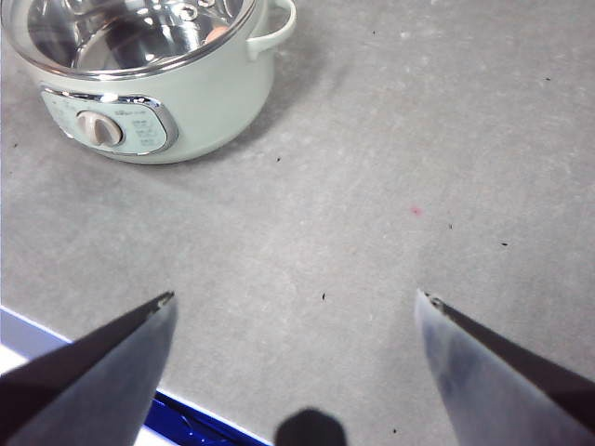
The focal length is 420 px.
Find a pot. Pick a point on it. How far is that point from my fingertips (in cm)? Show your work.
Where the fingertips would meet: at (308, 322), depth ≈ 12.3 cm
Pot: at (178, 111), depth ≈ 37.3 cm
Ahead = object depth - fingertip depth = 37.3 - 12.3 = 25.0 cm
Right of the fingertips ≈ -11.4 cm
Down from the fingertips ≈ -12.7 cm
Distance = √(ahead² + right² + down²) = √(25.0² + (-11.4)² + (-12.7)²) = 30.3 cm
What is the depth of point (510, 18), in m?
0.56
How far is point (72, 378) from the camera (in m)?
0.08
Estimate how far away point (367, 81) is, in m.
0.51
